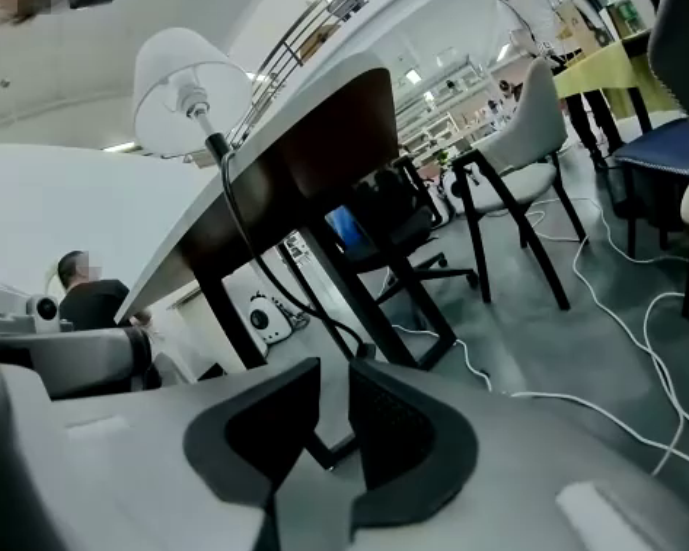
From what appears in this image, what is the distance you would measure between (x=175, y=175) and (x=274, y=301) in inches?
69.27

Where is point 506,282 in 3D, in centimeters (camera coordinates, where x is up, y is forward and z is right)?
(-4.5, 91.5, 76.2)

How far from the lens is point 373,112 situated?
0.178 metres

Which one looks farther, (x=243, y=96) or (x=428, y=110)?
(x=428, y=110)

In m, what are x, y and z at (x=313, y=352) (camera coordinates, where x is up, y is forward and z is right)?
(-0.528, 1.485, -0.208)

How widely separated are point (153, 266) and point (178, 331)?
144.3 cm

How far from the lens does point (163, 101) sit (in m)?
0.235

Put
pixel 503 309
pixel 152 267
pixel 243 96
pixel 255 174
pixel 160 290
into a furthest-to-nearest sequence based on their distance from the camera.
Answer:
pixel 503 309, pixel 160 290, pixel 243 96, pixel 152 267, pixel 255 174

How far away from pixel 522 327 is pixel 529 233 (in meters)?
0.342

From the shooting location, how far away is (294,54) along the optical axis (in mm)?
2445

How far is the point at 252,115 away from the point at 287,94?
128.5cm

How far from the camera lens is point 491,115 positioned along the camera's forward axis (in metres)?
1.992

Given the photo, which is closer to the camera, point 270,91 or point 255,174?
point 255,174

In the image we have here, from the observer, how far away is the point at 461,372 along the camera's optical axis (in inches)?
27.51

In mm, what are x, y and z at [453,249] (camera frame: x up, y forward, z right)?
(179, 1545, 816)

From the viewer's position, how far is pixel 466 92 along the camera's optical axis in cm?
191.0

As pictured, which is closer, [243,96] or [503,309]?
[243,96]

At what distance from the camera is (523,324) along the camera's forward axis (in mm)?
681

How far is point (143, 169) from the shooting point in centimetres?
159.3

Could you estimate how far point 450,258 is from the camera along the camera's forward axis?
4.755ft

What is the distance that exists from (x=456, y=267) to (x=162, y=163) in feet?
9.531

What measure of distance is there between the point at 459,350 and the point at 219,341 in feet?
4.835

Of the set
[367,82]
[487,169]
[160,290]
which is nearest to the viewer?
[367,82]
